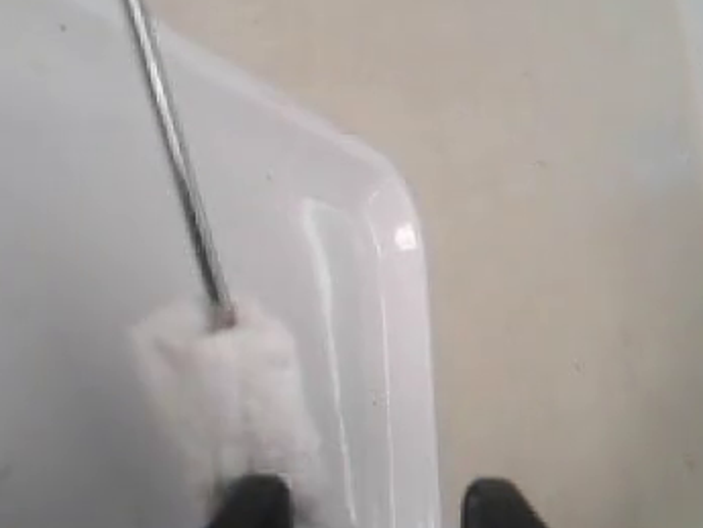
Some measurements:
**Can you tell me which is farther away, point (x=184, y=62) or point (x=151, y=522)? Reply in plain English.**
Point (x=184, y=62) is further.

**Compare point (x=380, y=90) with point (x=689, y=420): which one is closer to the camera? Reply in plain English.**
point (x=380, y=90)

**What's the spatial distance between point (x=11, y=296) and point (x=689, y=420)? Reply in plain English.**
Approximately 514 mm.

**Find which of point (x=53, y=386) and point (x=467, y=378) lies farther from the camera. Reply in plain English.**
Point (x=467, y=378) is more distant.

